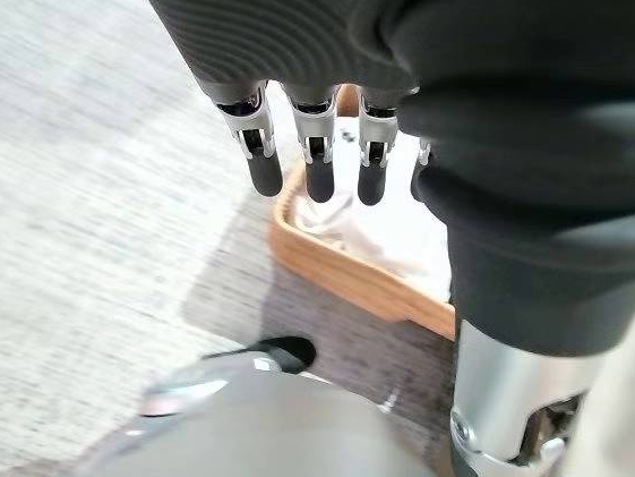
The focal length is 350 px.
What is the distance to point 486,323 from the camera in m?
0.063

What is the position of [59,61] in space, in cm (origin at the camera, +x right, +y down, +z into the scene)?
(-45.3, -30.9, 67.2)

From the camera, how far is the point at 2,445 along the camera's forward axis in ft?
1.550

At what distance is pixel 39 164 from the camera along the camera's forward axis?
1.991 ft

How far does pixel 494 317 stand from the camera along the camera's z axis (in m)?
0.061

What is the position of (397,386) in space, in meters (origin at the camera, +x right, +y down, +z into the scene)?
(0.145, 0.269, 0.601)

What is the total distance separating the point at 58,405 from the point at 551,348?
0.645 metres

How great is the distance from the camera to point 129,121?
2.169 ft

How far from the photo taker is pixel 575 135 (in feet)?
0.139

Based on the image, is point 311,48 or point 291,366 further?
point 291,366

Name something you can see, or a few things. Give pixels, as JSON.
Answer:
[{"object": "basket", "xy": [354, 281]}]

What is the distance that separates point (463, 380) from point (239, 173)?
64.0 cm

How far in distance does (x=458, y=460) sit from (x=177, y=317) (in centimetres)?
55.9

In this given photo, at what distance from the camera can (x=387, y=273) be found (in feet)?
1.385

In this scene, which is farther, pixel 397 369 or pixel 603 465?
pixel 397 369

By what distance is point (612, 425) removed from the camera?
0.352 meters

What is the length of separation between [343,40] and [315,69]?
0.012 meters

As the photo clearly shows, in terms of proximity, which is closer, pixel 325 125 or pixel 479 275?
pixel 479 275
